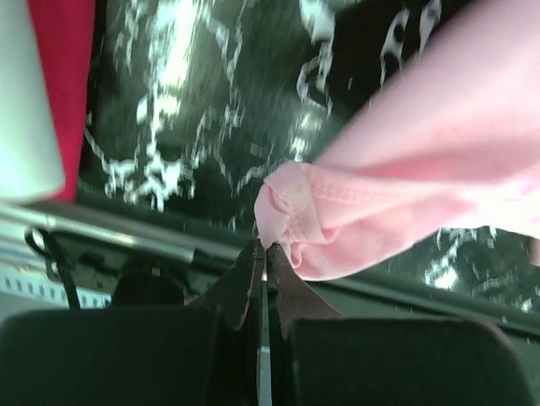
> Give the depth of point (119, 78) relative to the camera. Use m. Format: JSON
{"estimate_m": 0.232}
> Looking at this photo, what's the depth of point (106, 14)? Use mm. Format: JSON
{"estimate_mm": 208}
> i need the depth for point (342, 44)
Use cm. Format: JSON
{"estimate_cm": 21.3}
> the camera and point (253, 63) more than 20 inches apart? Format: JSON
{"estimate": false}
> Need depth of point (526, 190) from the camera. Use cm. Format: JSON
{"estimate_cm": 22.2}
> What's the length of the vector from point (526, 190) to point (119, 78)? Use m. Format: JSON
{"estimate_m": 0.265}
